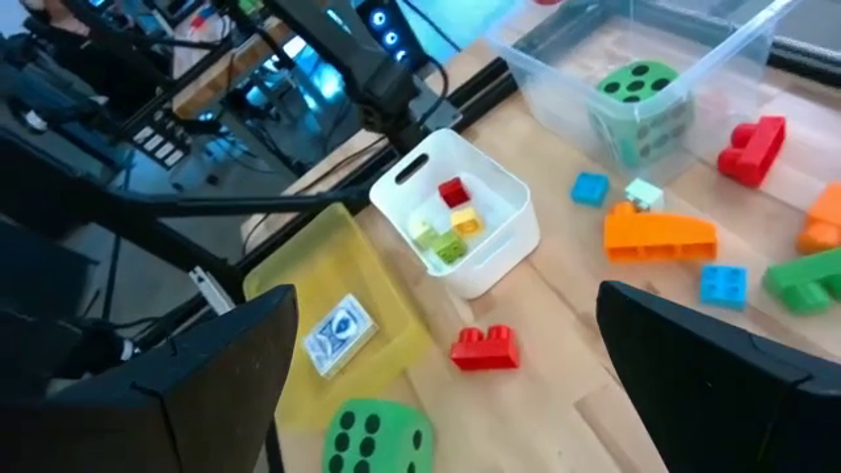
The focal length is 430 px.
Question: If a bug swapped left and right in a detector, which object would it wrongly call the right one, the green die at 377,440 or the red block at 745,159?
Answer: The green die.

Question: For someone standing across from the camera and looking straight back at it, is the red block at 745,159 to the left or right of the green die at 377,440?
Answer: Left.

